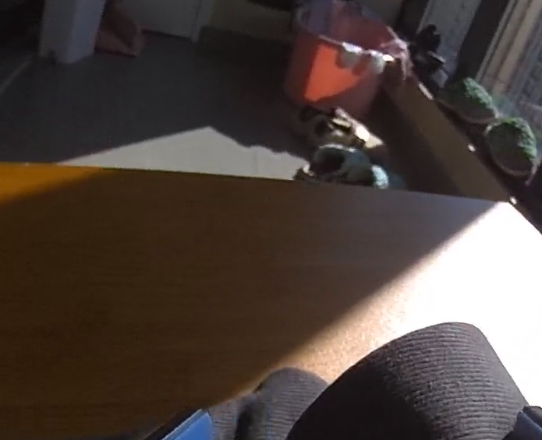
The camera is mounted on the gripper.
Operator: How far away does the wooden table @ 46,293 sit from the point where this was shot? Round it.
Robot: approx. 26 centimeters
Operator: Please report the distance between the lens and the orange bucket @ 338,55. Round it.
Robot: approx. 192 centimeters
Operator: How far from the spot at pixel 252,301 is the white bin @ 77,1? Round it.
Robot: approx. 179 centimeters
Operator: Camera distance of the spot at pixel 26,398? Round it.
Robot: approx. 21 centimeters
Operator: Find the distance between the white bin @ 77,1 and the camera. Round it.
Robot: approx. 177 centimeters
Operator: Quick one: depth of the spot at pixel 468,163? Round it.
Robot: approx. 161 centimeters
